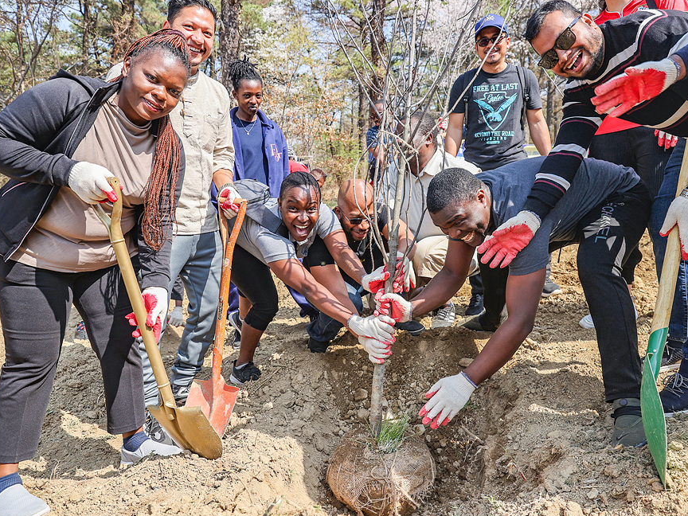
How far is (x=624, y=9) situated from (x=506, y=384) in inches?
82.9

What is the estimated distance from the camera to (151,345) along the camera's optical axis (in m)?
2.11

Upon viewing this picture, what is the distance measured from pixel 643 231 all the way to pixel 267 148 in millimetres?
2492

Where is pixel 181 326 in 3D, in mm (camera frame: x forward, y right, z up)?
(4219, -1356, -578)

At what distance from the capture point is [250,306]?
3504mm

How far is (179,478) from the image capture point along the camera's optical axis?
2.13 m

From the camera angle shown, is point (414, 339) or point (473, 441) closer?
point (473, 441)

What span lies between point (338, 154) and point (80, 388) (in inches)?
427

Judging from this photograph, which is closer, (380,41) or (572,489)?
(572,489)

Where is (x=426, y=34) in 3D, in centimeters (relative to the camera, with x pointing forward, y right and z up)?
(217, 37, 99)

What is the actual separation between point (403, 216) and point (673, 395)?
1.82m

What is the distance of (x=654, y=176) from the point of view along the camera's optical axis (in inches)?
106

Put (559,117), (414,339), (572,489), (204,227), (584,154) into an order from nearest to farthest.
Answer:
(572,489) < (584,154) < (204,227) < (414,339) < (559,117)

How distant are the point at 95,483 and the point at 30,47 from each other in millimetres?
9771

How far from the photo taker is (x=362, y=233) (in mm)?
3077

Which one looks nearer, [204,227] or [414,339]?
[204,227]

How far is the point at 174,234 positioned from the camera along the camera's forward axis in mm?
2583

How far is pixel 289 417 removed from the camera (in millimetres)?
2791

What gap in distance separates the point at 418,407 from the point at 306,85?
1230cm

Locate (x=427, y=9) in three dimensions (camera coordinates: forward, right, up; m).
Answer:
(1.87, 0.32, 0.95)

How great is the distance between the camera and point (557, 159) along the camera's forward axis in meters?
2.23

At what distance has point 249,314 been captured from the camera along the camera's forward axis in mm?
3071

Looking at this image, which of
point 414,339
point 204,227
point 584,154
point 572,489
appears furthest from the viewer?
point 414,339
